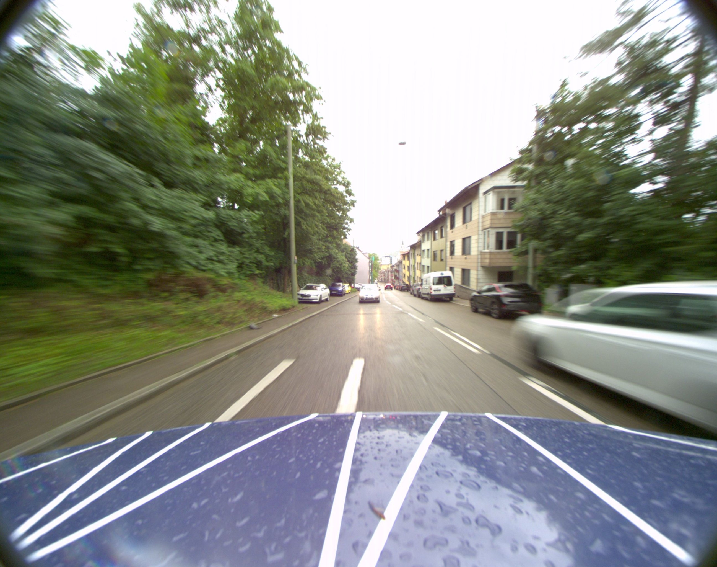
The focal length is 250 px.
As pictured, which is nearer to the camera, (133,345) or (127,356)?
(127,356)

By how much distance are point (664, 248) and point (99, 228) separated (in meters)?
17.4

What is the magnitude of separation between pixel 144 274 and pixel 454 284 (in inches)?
754

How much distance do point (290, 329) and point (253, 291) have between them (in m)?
4.64

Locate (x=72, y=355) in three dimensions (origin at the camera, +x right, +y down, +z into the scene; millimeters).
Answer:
(-5401, 1299, 4725)

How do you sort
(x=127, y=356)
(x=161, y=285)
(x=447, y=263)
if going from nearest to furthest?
(x=127, y=356)
(x=161, y=285)
(x=447, y=263)

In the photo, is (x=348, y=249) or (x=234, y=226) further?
(x=348, y=249)

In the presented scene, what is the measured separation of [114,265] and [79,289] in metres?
1.18

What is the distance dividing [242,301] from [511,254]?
56.3 feet

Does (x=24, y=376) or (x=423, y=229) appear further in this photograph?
(x=423, y=229)

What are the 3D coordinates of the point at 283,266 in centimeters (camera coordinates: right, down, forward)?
(-552, -143, 1825)

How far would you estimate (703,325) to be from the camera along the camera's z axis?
227cm

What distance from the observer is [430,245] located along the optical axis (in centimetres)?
3747

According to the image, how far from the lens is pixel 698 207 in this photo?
782 cm

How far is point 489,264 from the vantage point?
17804 millimetres

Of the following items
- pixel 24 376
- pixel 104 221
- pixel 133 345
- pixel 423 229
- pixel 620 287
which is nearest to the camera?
pixel 24 376

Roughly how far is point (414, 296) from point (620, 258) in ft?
71.2

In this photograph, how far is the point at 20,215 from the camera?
15.3ft

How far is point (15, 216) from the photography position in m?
4.54

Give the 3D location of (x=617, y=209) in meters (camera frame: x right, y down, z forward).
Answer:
(8.70, -2.57, 8.50)

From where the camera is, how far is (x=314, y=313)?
45.1ft

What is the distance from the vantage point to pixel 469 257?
21.0m

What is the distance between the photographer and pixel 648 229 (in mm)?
7667
